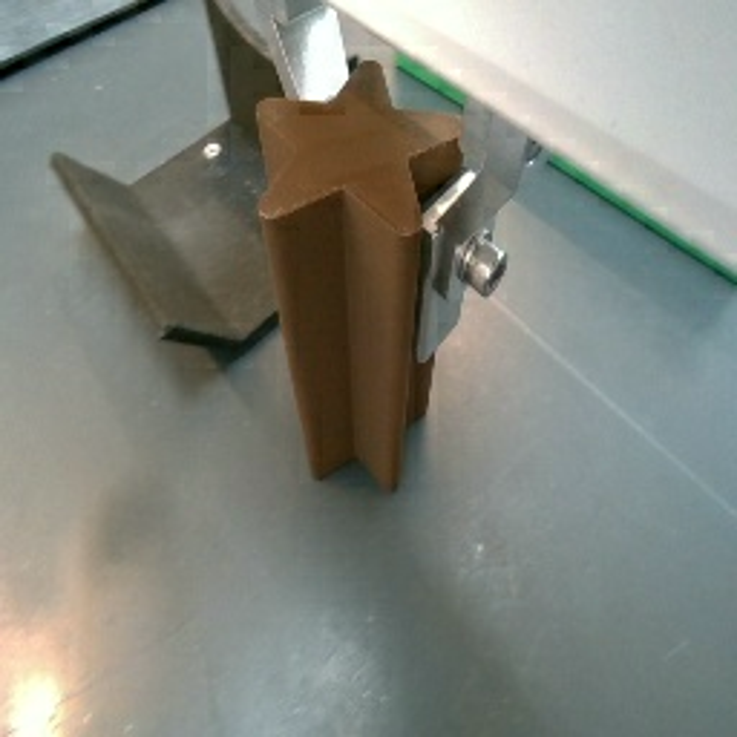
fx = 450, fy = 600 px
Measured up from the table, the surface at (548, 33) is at 5.1 inches.
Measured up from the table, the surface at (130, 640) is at 0.0 inches.
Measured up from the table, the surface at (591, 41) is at 5.2 inches.
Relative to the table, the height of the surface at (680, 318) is 0.0 inches.
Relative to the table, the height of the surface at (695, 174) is 4.9 inches.
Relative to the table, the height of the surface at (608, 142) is 4.9 inches.
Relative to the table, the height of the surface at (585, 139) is 4.8 inches.
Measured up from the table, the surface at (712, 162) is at 5.0 inches.
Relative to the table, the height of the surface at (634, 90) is 5.1 inches.
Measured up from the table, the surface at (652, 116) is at 5.0 inches.
